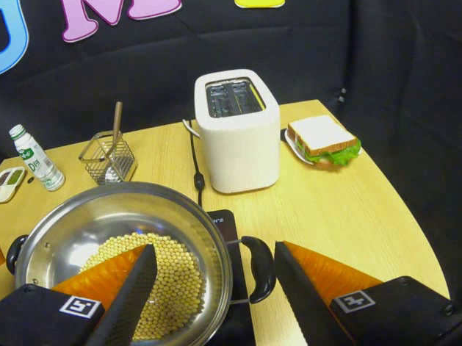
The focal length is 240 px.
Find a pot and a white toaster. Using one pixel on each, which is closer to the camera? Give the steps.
Pot: at (120, 208), depth ≈ 30.5 cm
White toaster: at (235, 102), depth ≈ 37.9 cm
Comparison: 30.5 < 37.9
Answer: pot
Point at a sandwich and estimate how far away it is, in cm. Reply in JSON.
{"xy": [330, 146], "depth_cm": 38.7}
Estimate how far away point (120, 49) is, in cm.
61.2
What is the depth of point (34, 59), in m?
0.555
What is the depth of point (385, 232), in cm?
27.6
